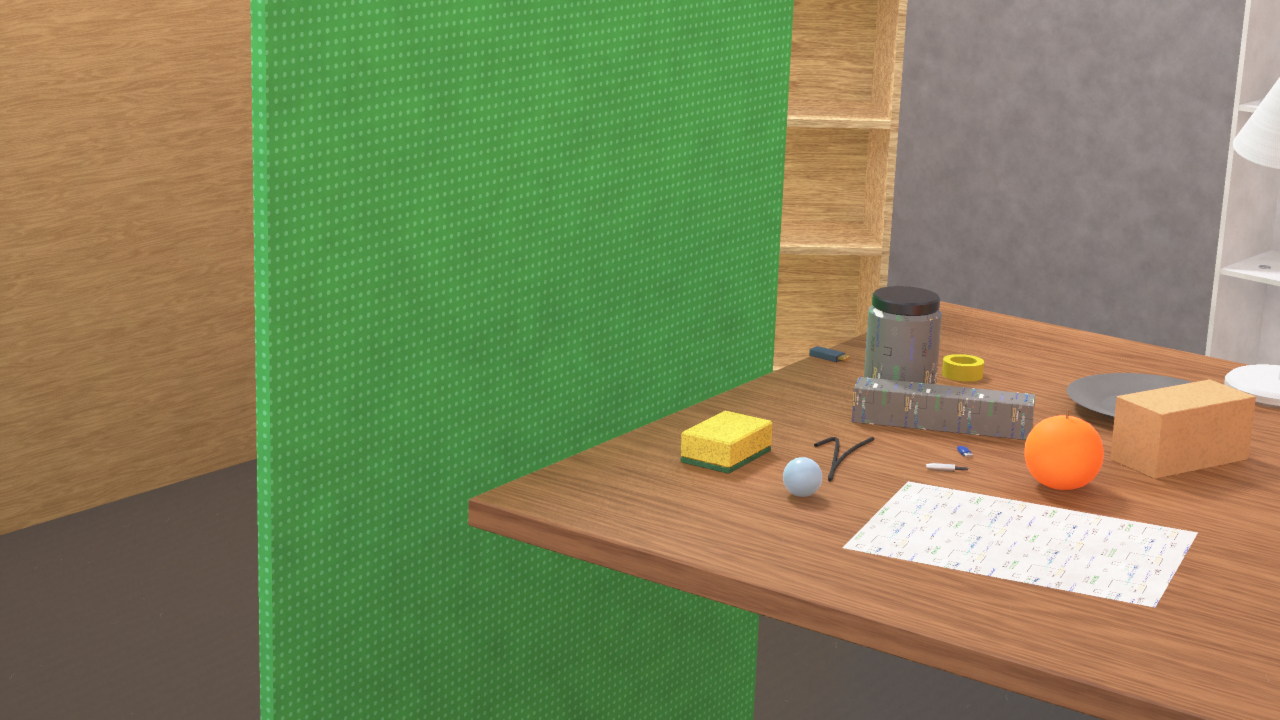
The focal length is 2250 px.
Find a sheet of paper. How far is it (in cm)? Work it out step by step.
Pixel: (1026, 543)
Opposite edges: (873, 516), (1175, 569)
Size in the image = √((1175 − 873)² + (569 − 516)²) = 307 px
True size ≈ 29.6 cm
Depth = focal length × true size / size in the image = 2250 × 29.6 / 307 = 216.9 cm
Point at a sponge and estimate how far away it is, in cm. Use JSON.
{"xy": [726, 442], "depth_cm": 231.7}
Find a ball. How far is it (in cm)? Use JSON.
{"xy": [802, 477], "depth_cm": 224.4}
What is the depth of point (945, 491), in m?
2.297
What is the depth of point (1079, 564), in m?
2.118
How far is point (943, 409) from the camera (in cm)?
247.4
